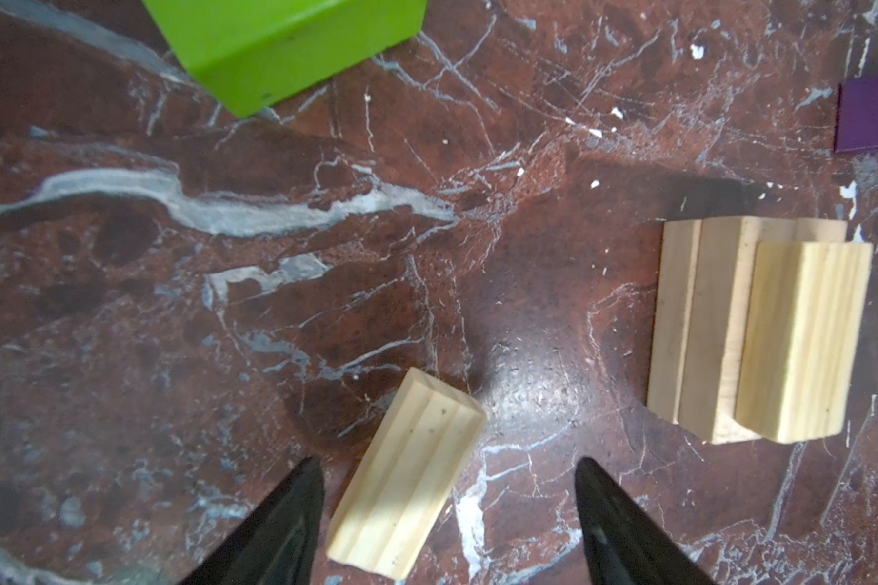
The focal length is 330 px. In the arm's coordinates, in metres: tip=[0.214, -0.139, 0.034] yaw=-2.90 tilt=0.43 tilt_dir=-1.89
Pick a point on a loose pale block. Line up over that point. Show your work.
Loose pale block: at (407, 476)
Going straight down, the gripper lands at: (439, 451)
Offset right in the image ≈ -0.011 m
Offset up in the image ≈ -0.007 m
Image right, in the arm's axes = (cos(yaw), sin(yaw)) = (cos(-2.90), sin(-2.90)) = (-0.971, -0.239)
Image up, in the arm's axes = (-sin(yaw), cos(yaw)) = (0.239, -0.971)
Move = offset right * image right + offset up * image up = -0.011 * (-0.971, -0.239) + (-0.007) * (0.239, -0.971) = (0.009, 0.009) m
Target = tip + move = (0.214, -0.139) + (0.009, 0.009) = (0.223, -0.130) m
Length of the move = sqrt(0.009^2 + 0.009^2) = 0.013 m
Already lined up (within 0.02 m)? 0.013 < 0.02, so yes
